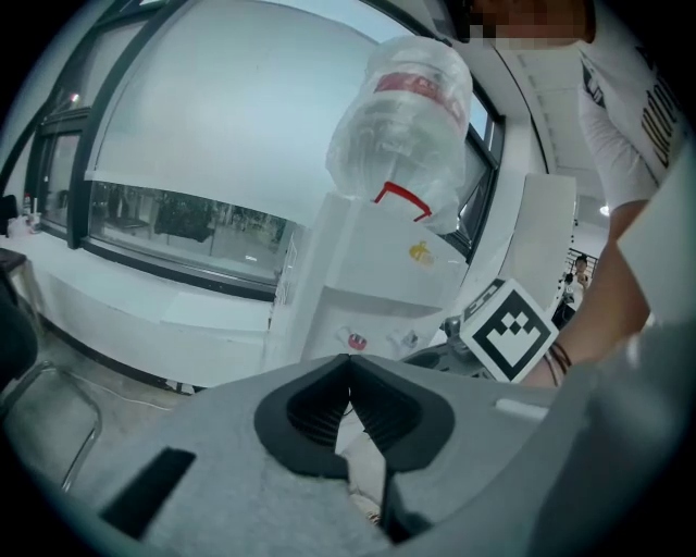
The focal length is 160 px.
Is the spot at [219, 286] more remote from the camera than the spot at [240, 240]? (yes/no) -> No.
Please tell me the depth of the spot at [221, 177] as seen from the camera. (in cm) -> 54.1 centimetres.
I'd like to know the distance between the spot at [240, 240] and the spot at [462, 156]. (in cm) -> 96.0 centimetres.
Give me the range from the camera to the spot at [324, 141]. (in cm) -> 62.8 centimetres.
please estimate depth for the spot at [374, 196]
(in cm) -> 26.1 centimetres.
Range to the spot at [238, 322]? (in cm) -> 55.5 centimetres.
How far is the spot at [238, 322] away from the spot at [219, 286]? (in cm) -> 23.4 centimetres.
